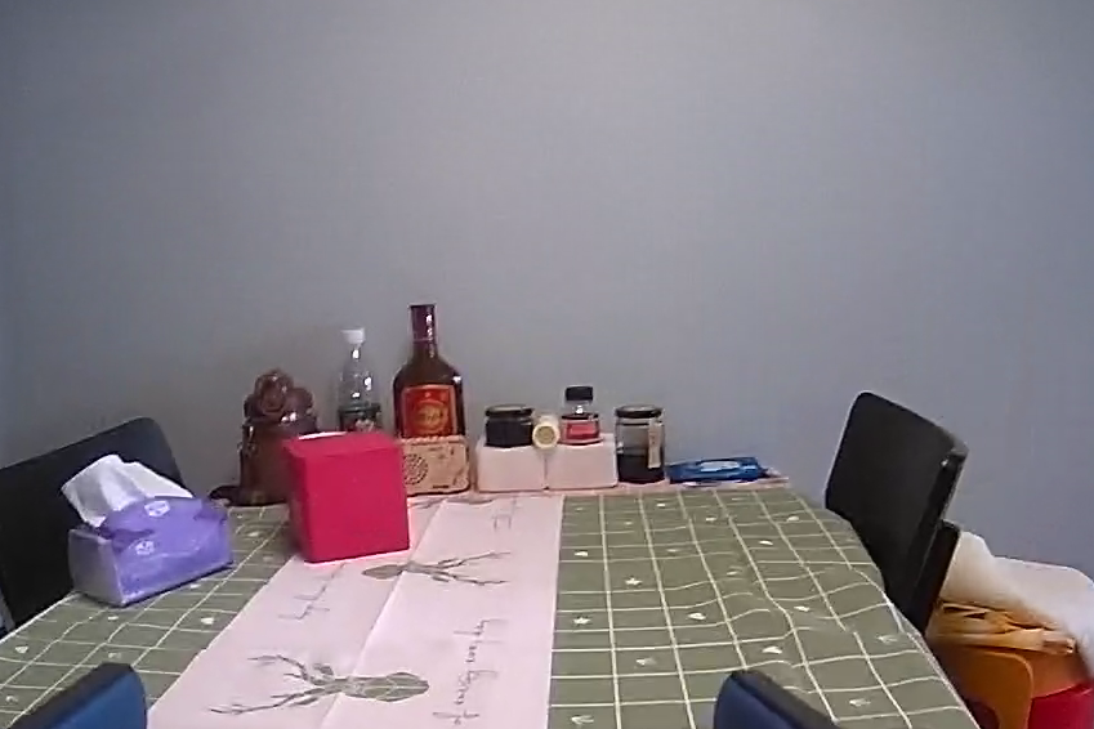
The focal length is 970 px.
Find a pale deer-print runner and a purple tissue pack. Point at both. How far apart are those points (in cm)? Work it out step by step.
Pale deer-print runner: at (409, 665), depth: about 74.6 cm
Purple tissue pack: at (159, 544), depth: about 95.0 cm
Offset across the image: about 26.8 cm
Depth offset = 95.0 - 74.6 = 20.4 cm
Straight-line distance = sqrt(offset across the image^2 + depth offset^2) = sqrt(26.8^2 + 20.4^2) = 33.7 cm
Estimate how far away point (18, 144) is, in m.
1.426
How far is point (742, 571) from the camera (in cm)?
89.9
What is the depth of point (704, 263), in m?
1.292
